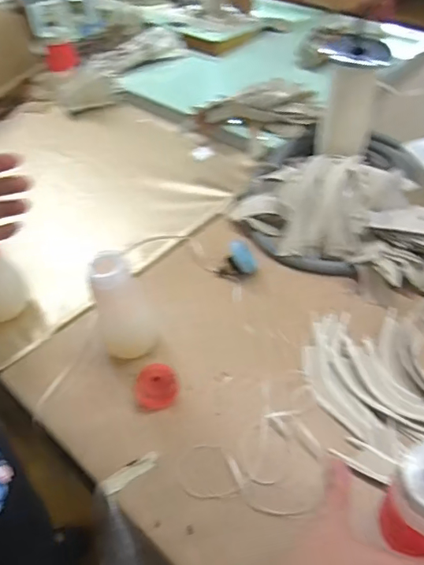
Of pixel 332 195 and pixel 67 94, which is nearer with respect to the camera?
pixel 332 195

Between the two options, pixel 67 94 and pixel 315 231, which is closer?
pixel 315 231

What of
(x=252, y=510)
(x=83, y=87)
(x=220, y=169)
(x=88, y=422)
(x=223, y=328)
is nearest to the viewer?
(x=252, y=510)

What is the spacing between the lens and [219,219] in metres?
0.703

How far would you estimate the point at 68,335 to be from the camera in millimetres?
589

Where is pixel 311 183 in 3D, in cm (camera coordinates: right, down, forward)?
(12.6, -12.2, 61.7)

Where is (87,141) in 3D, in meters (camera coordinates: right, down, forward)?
(-0.217, -0.243, 0.881)

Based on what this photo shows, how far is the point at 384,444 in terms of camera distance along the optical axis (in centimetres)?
44.6

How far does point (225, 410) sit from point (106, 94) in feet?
2.349

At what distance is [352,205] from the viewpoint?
624mm

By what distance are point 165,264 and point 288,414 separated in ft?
0.918

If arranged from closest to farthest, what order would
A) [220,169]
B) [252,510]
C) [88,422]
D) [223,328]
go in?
[252,510] < [88,422] < [223,328] < [220,169]

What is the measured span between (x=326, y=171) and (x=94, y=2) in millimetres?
808

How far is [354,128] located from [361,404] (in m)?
0.435

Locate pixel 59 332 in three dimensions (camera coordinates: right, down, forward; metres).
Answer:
(-0.184, 0.062, 0.594)

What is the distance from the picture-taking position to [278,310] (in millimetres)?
579

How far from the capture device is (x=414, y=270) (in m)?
0.573

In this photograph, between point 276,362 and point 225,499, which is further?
point 276,362

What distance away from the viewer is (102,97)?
0.972 metres

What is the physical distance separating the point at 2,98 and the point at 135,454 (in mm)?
818

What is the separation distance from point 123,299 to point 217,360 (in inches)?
4.95

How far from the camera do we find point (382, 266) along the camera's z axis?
559 mm

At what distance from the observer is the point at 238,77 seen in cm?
102.3
